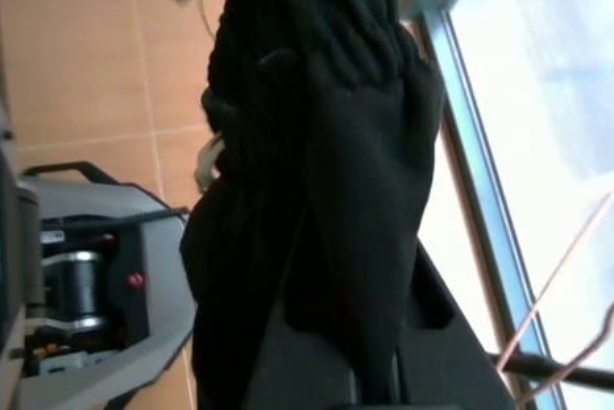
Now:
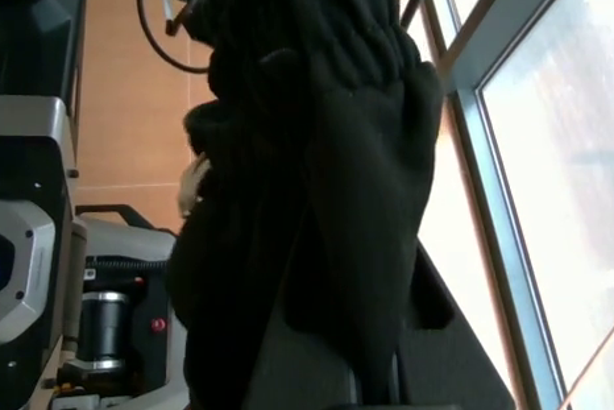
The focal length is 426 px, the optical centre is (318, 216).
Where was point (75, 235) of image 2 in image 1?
[23, 200]
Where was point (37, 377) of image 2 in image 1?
[0, 350]
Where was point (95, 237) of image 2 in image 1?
[53, 198]
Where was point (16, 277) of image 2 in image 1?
out of view
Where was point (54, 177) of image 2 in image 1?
out of view
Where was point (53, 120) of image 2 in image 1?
out of view
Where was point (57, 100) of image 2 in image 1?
out of view
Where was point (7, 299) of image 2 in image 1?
out of view
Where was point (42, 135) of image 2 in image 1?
out of view
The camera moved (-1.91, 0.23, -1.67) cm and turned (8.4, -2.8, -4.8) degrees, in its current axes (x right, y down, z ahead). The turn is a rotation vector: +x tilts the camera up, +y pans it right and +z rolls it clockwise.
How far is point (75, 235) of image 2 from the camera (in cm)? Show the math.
Same point in image 1: (23, 200)
Lens distortion: small
Without the rotation = (23, 200) rotated by (-8.4, 2.8, 4.8) degrees = (52, 239)
Disparity in x = 52 − 75 = -23 px
Pixels from centre = 52 − 318 = -266 px
Depth = (focal length × move right − pixels from centre × move ahead) / disparity = (426 × (-1.91) − (-266) × (-1.67)) / (-23) = (-813.66 − 444.22) / (-23) = -1257.88 / (-23) = 54.7 cm
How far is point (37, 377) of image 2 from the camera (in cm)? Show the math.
Same point in image 1: (0, 350)
Lens distortion: too large to triangulate
Depth ≈ 39.6 cm
